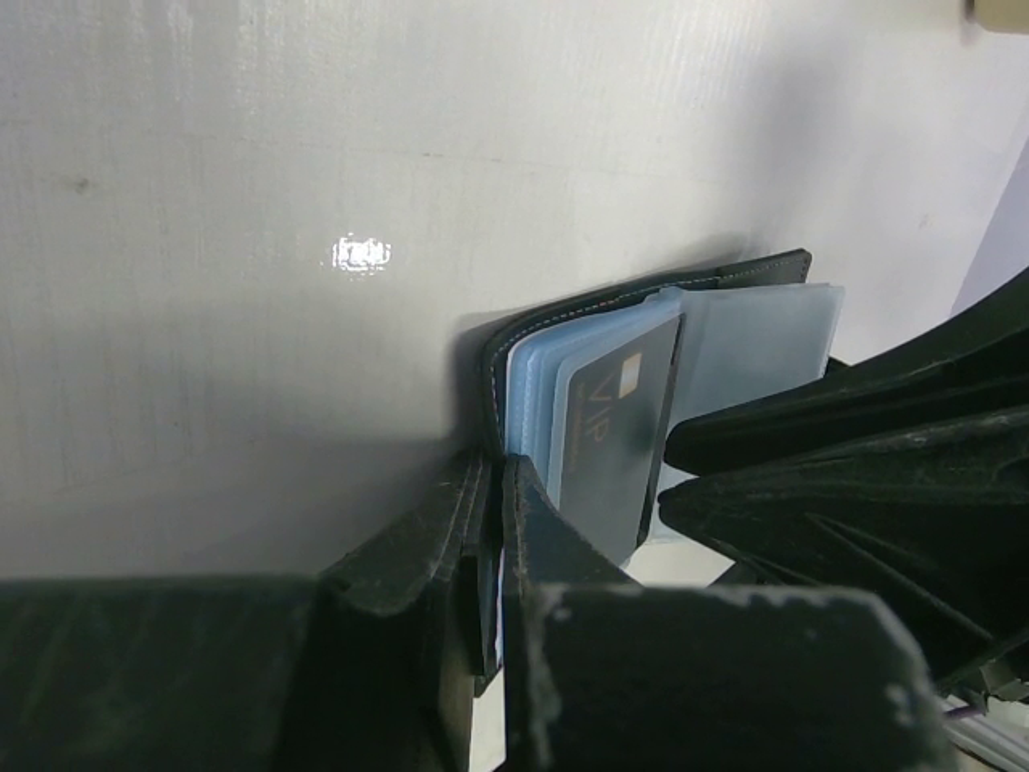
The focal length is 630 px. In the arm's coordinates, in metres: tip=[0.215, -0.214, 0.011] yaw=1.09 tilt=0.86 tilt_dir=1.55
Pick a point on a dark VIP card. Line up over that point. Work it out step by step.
Dark VIP card: pixel (616, 394)
Where the gripper would land: (487, 451)
Error right in the picture ≈ 0.034 m
Error up in the picture ≈ 0.006 m
Picture right, in the arm's axes = (cos(yaw), sin(yaw)) = (cos(1.09), sin(1.09)) = (0.462, 0.887)
Picture up, in the arm's axes = (-sin(yaw), cos(yaw)) = (-0.887, 0.462)
Move = error right · picture right + error up · picture up = 0.034 · (0.462, 0.887) + 0.006 · (-0.887, 0.462) = (0.010, 0.033) m
New position = tip + move = (0.215, -0.214) + (0.010, 0.033) = (0.225, -0.181) m
Distance to move = √(0.010² + 0.033²) = 0.034 m
Lined up to begin with (within 0.02 m)? 0.034 ≥ 0.02, so no
